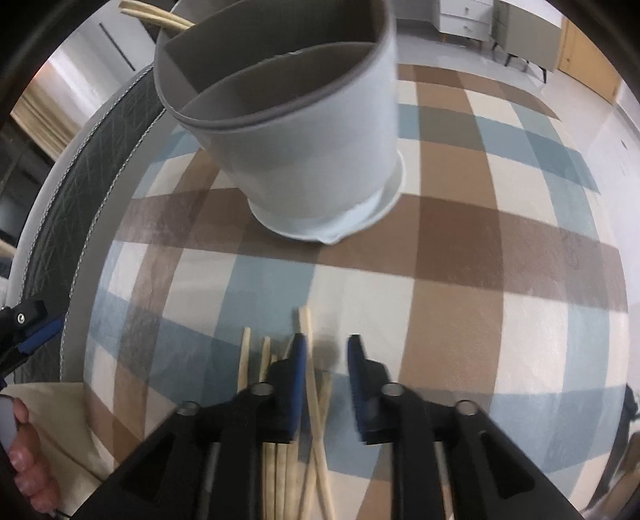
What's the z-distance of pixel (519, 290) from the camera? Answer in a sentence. The range from the camera to pixel (519, 290) is 131 millimeters.
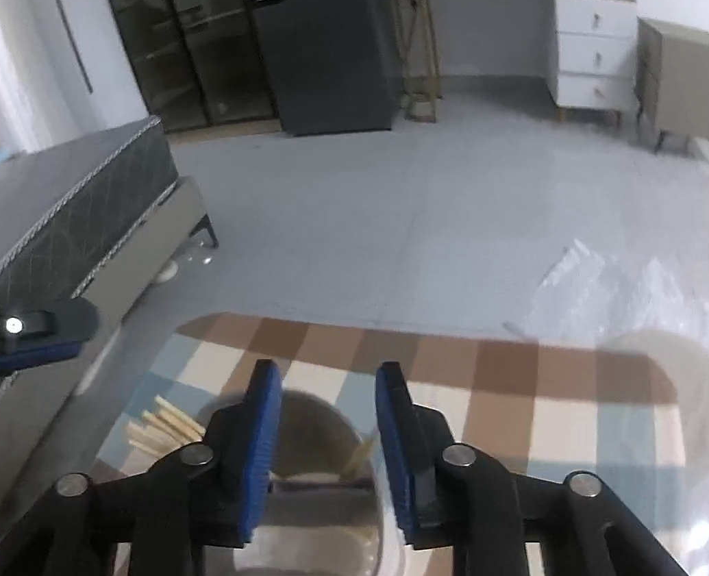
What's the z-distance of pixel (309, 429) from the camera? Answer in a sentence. The range from the camera to pixel (309, 429) is 210 millimeters.
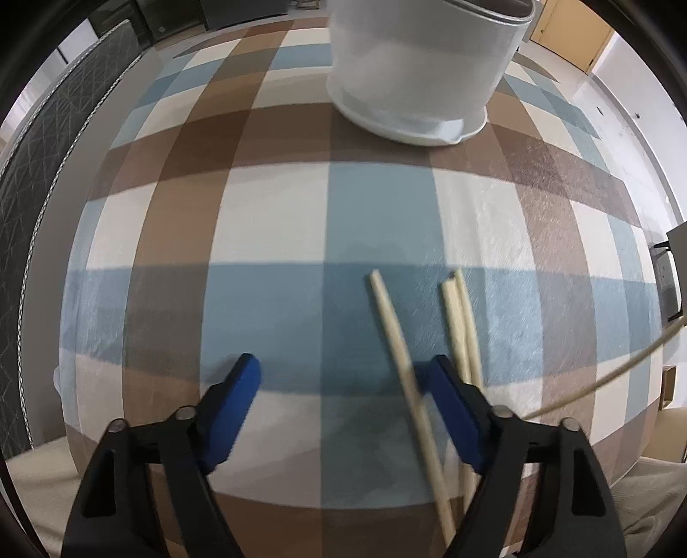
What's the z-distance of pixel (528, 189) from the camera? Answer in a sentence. The range from the camera to pixel (528, 189) is 143 millimeters.
